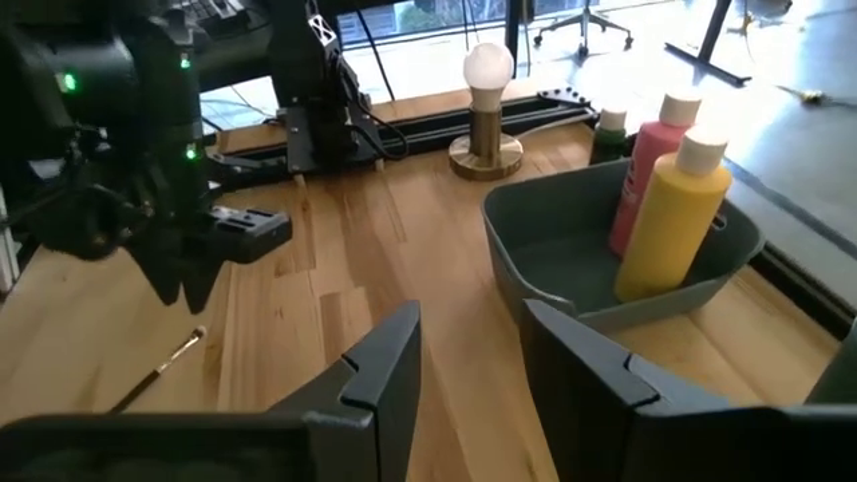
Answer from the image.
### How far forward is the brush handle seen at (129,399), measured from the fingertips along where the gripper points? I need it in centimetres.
18.2 cm

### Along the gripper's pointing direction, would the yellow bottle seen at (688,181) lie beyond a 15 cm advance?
yes

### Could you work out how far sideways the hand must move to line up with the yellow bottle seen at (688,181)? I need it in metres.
right: 0.159 m

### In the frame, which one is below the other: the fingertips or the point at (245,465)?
the point at (245,465)

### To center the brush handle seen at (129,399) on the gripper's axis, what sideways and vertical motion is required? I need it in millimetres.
left: 260 mm; down: 186 mm

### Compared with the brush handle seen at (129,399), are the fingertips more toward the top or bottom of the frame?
top

